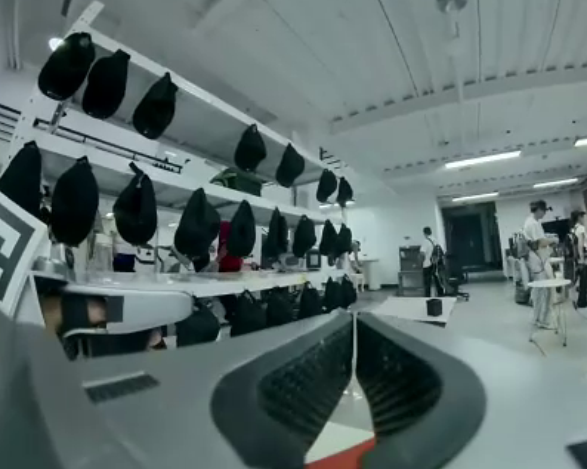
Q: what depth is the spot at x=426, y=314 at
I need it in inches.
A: about 60.3 inches
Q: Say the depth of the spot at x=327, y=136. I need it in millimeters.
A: about 2811 millimeters
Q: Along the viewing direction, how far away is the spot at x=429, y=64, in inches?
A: about 58.6 inches
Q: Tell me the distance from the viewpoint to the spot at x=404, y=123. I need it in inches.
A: about 100.4 inches
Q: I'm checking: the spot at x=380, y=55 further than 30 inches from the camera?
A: yes
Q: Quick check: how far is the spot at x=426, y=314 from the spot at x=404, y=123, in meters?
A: about 2.458 meters
